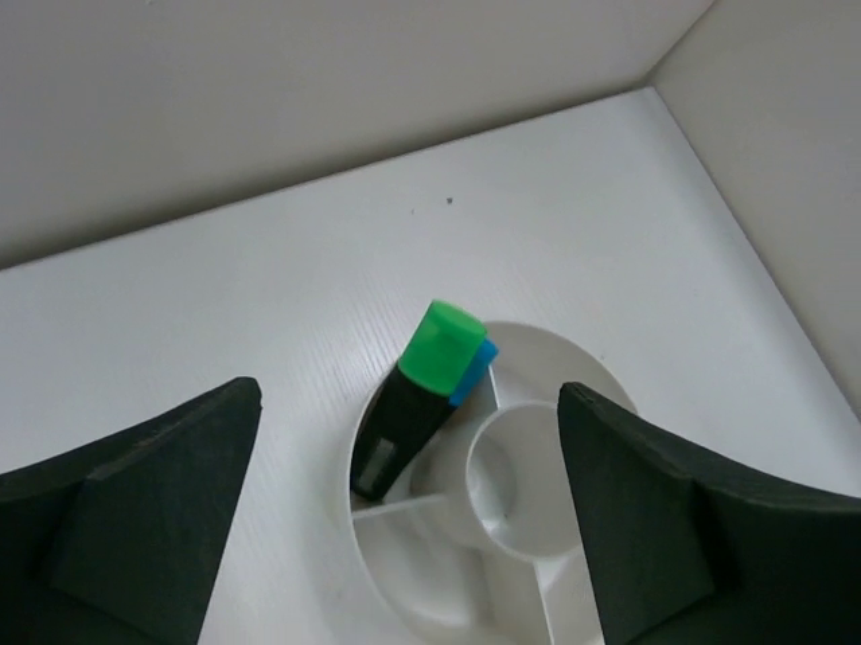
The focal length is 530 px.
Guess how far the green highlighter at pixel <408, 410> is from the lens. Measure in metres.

0.227m.

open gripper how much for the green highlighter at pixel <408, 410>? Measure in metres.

0.031m.

